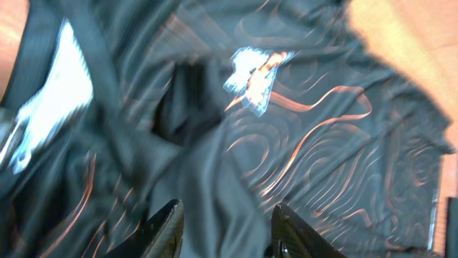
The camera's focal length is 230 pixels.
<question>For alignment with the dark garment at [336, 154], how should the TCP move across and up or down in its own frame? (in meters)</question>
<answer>0.136 m to the right, then 0.085 m down.</answer>
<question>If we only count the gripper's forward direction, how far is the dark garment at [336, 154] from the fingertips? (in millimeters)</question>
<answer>Approx. 179 mm.</answer>
